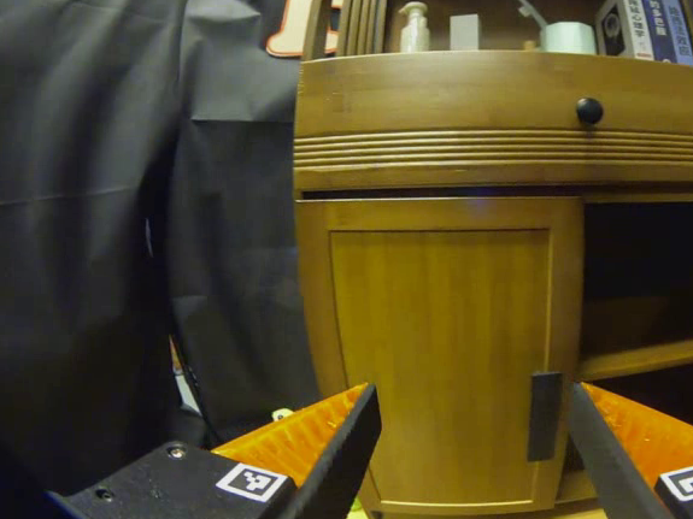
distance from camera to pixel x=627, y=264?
503 mm

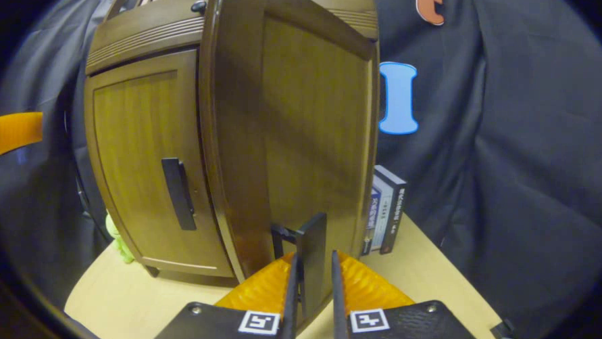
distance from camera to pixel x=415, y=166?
806 mm

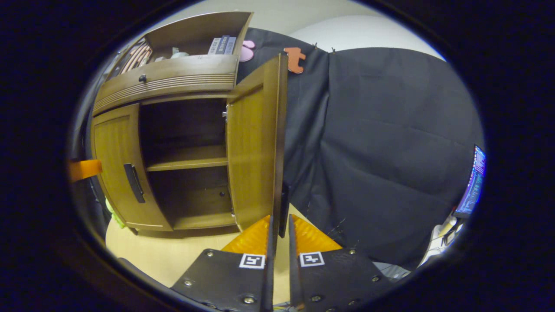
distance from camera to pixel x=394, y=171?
550 mm

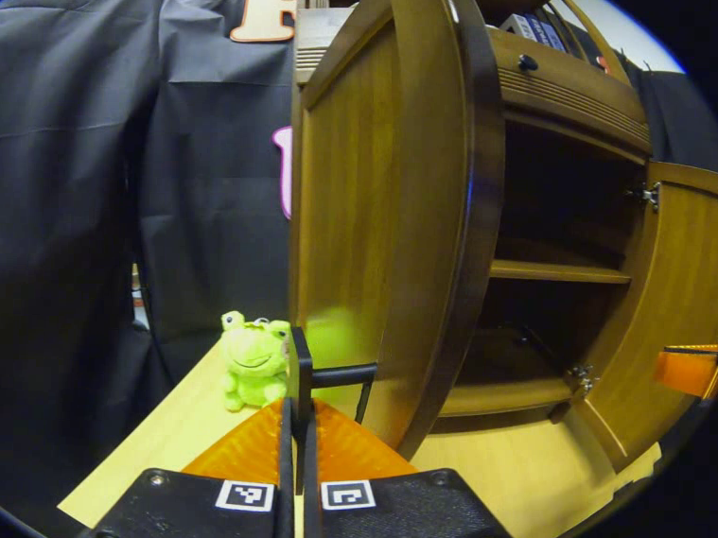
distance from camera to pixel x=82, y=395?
383 mm

